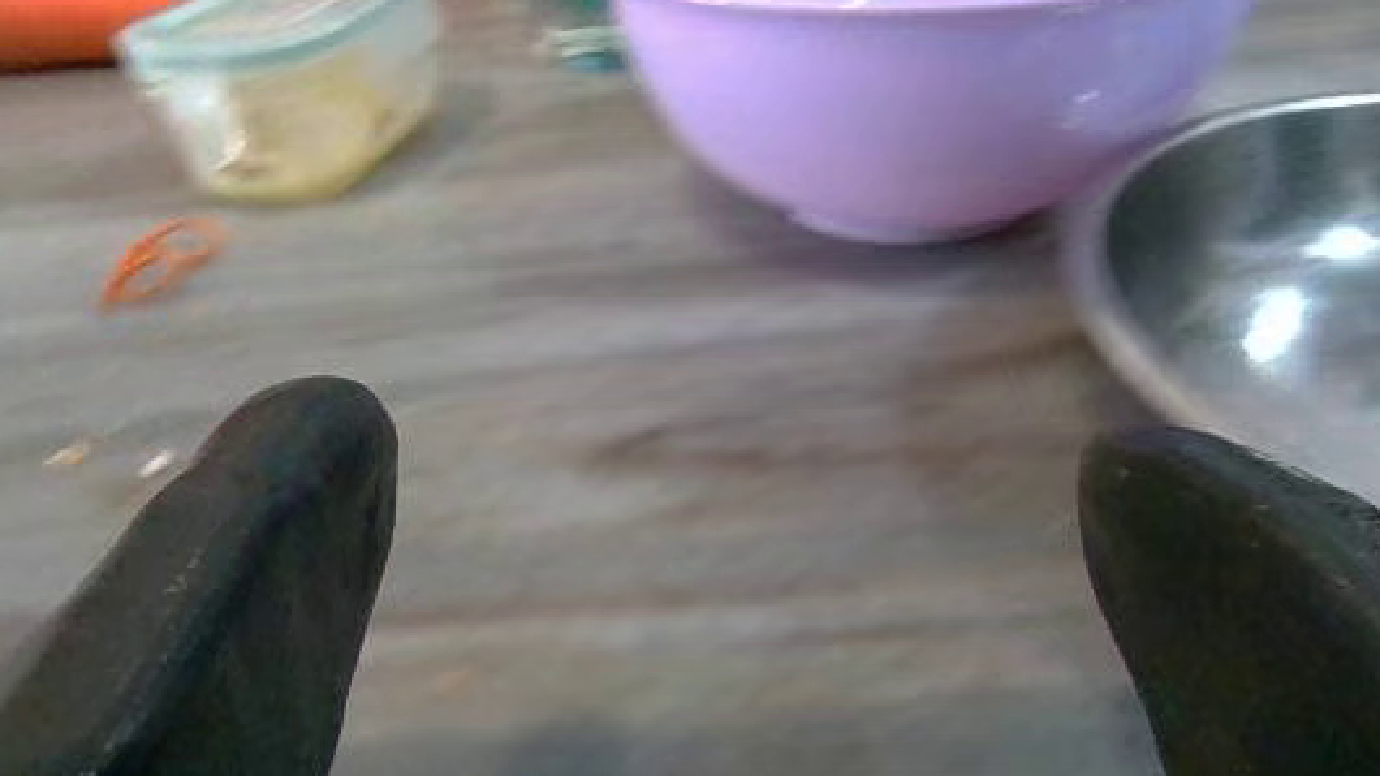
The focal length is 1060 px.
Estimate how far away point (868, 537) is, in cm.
16.2
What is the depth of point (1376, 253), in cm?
19.3
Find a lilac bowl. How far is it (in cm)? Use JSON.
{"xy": [941, 29], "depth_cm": 17.3}
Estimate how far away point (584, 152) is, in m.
0.304
